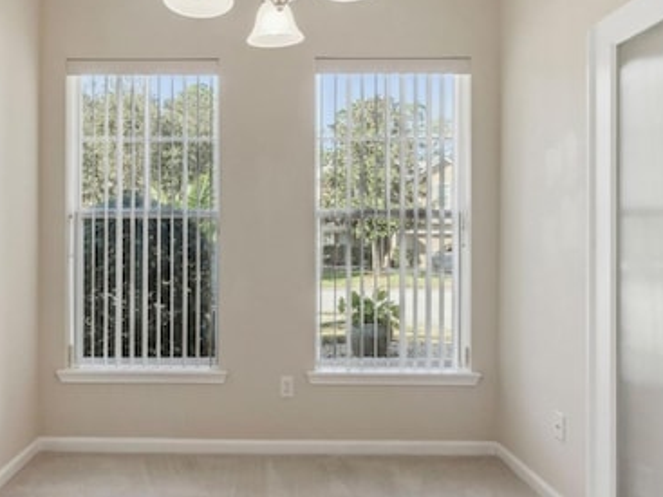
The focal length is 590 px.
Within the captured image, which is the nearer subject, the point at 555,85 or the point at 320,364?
the point at 555,85

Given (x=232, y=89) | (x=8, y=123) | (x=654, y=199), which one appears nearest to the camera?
(x=654, y=199)

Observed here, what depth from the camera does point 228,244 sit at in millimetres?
3373

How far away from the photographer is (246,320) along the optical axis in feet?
11.1

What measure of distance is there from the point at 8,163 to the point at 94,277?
32.8 inches

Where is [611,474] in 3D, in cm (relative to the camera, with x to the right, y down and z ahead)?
(101, 83, 232)

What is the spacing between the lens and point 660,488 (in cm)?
213

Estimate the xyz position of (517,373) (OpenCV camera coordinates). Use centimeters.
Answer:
(97, 67, 332)

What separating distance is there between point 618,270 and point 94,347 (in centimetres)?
270

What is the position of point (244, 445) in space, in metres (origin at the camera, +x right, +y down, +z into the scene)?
(-0.51, 1.14, 3.38)

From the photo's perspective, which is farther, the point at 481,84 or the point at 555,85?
the point at 481,84

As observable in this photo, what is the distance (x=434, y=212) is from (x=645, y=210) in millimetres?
1458

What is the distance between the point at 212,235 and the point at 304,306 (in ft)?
2.22

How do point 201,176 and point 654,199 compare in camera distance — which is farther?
point 201,176

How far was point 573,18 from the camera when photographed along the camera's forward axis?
276 cm

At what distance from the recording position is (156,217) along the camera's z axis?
3376 millimetres

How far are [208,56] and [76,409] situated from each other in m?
2.19

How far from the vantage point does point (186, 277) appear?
3.40 meters

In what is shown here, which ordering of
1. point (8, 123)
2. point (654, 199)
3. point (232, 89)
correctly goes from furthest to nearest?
point (232, 89), point (8, 123), point (654, 199)

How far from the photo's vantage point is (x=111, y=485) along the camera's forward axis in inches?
112

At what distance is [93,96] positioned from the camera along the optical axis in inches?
131

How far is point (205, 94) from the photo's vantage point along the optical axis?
3401 millimetres

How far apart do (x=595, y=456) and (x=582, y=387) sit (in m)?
0.33
